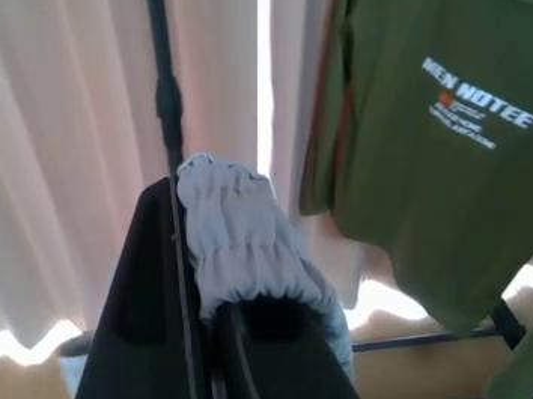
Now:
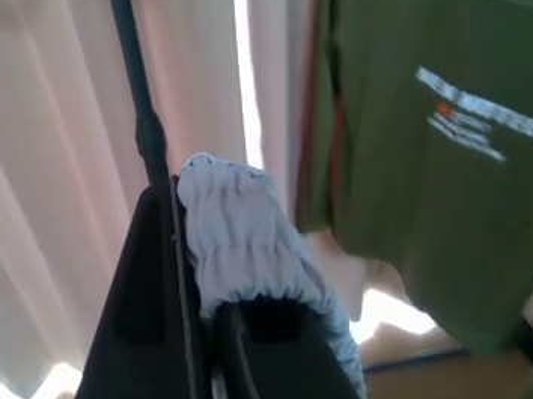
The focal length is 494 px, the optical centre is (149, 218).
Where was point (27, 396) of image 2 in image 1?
[30, 346]
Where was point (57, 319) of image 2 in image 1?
[65, 274]
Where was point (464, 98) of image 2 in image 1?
[463, 88]
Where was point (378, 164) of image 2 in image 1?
[381, 148]
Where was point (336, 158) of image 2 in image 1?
[342, 140]
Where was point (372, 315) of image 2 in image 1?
[367, 303]
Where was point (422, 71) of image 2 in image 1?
[428, 61]
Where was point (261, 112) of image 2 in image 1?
[274, 89]
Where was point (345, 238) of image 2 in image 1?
[344, 223]
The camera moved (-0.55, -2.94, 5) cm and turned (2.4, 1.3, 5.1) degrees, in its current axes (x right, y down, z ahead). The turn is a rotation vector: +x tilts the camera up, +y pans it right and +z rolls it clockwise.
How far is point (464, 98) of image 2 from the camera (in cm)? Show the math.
Same point in image 1: (463, 88)
Lens distortion: too large to triangulate
Depth: about 56.5 cm
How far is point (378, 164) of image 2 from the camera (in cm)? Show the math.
Same point in image 1: (381, 148)
Lens distortion: small
With the camera's turn undone = (381, 148) rotated by (-2.4, -1.3, -5.1) degrees = (360, 150)
Shift in x = 360 - 378 = -18 px
Pixels from centre = 360 - 149 = 211 px
Depth = (focal length * move right - pixels from centre * move ahead) / shift = (494 * (-0.55) - 211 * 5) / (-18) = (-271.7 - 1055) / (-18) = -1326.7 / (-18) = 73.7 cm
